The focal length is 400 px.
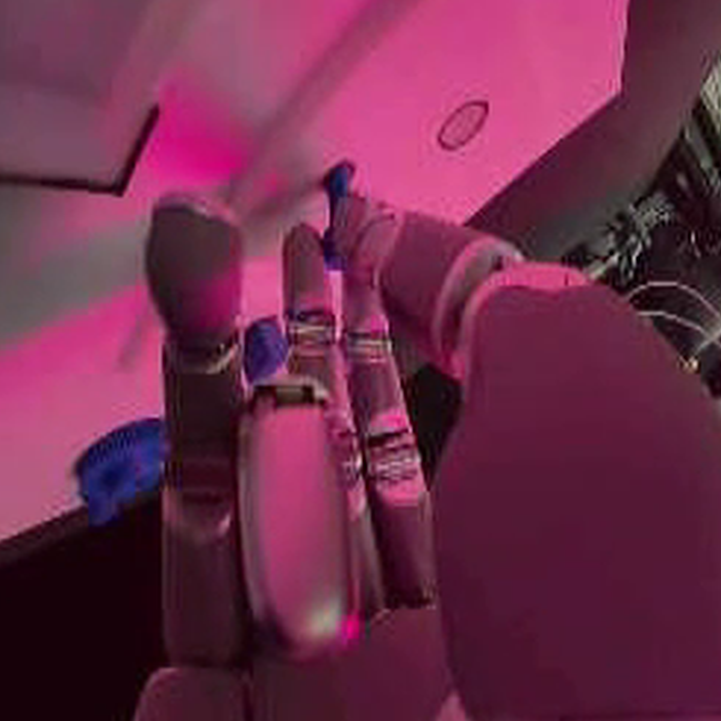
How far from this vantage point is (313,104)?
10.1cm

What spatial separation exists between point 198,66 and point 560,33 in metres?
0.129

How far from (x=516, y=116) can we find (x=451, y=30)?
0.074m

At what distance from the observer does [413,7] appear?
87 millimetres

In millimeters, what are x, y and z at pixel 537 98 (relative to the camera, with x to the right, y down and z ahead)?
(76, -97, 153)

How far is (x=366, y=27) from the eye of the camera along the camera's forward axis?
8.8 centimetres

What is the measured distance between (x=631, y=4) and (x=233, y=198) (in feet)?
0.559

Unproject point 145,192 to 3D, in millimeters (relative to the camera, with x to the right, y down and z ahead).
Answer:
(-59, -35, 98)

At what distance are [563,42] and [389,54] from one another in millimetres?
85

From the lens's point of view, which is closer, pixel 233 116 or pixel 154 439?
pixel 233 116

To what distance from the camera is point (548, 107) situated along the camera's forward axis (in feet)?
0.540

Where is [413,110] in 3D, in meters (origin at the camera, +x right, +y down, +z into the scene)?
(0.015, -0.067, 0.121)

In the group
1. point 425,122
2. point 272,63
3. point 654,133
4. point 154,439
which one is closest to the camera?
point 272,63

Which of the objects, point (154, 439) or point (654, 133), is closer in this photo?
point (154, 439)

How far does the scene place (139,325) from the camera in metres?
0.142

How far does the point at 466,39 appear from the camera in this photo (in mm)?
105

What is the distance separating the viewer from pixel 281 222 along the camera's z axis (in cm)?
13.8

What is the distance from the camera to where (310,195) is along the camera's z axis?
134 millimetres

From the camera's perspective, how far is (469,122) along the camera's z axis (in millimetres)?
143

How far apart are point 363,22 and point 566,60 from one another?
10.7cm

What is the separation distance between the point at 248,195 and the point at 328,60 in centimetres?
4.2

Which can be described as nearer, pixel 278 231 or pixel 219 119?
pixel 219 119

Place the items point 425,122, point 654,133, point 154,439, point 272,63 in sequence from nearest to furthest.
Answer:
point 272,63
point 425,122
point 154,439
point 654,133
